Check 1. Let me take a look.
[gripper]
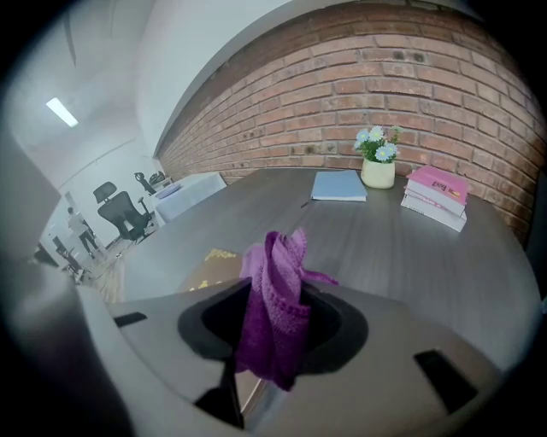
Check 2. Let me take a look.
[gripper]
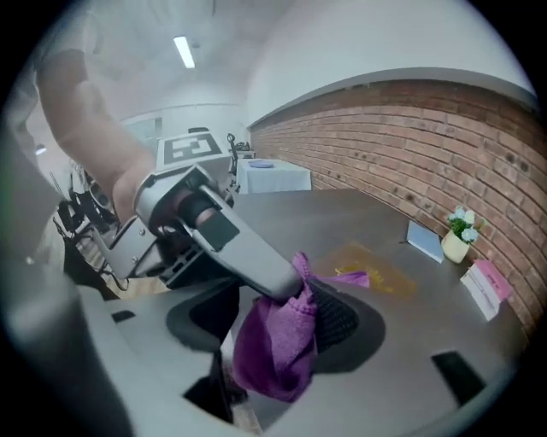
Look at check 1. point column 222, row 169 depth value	103.5 centimeters.
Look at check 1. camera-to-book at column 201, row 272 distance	16.5 centimeters.
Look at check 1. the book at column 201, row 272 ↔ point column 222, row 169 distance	104.6 centimeters.
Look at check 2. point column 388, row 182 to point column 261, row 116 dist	222.8 centimeters.
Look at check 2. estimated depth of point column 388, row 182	53.7 centimeters.
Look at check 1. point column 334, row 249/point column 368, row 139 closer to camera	Point column 334, row 249.
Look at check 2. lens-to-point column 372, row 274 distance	16.2 centimeters.
